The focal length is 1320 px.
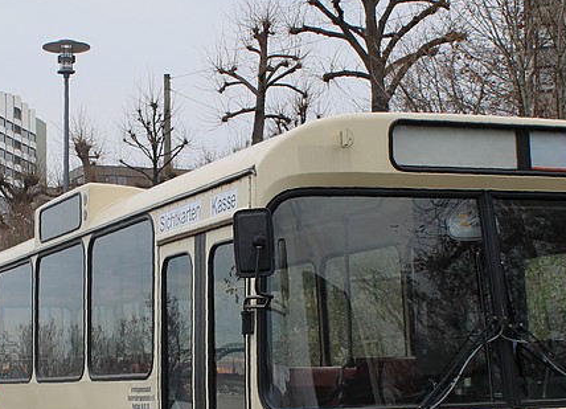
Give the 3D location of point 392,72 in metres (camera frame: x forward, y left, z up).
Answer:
(27.89, -2.24, 2.72)

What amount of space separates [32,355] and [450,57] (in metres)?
13.1

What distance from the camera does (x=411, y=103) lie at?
69.4ft

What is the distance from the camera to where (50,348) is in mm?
10040

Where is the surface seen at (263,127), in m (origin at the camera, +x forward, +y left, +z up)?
(35.32, 0.52, 2.02)

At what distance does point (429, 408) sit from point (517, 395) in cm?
52

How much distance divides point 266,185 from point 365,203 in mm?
517

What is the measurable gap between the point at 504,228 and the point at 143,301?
2370mm

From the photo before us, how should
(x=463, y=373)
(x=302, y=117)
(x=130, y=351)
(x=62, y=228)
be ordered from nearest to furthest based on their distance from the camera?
1. (x=463, y=373)
2. (x=130, y=351)
3. (x=62, y=228)
4. (x=302, y=117)

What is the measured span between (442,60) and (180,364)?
52.8 feet

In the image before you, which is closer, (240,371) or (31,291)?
(240,371)

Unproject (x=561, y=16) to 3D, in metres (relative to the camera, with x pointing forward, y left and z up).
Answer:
(17.53, -3.56, 2.39)

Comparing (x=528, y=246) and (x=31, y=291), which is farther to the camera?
(x=31, y=291)

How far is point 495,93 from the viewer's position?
62.5 feet

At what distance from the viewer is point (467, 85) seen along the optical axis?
815 inches

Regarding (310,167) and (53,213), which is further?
(53,213)

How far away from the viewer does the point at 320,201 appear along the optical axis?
6630mm

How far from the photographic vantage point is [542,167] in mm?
7144

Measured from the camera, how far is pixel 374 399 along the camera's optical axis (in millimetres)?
6434

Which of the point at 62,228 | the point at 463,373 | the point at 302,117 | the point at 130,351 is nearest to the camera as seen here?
the point at 463,373

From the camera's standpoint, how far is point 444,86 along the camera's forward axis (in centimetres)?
2196

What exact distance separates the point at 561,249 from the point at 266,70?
27157 mm

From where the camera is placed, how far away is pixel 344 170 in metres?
6.68
